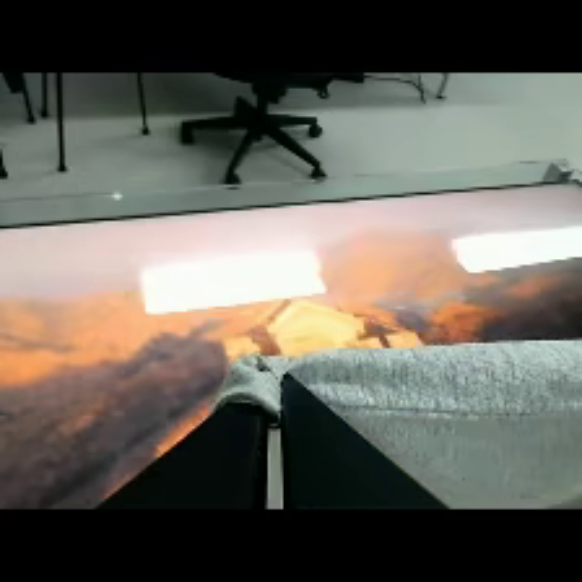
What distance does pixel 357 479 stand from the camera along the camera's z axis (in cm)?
10.8

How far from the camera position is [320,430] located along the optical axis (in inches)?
5.19

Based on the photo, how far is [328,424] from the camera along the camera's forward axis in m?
0.134

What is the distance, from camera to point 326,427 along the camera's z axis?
0.435ft
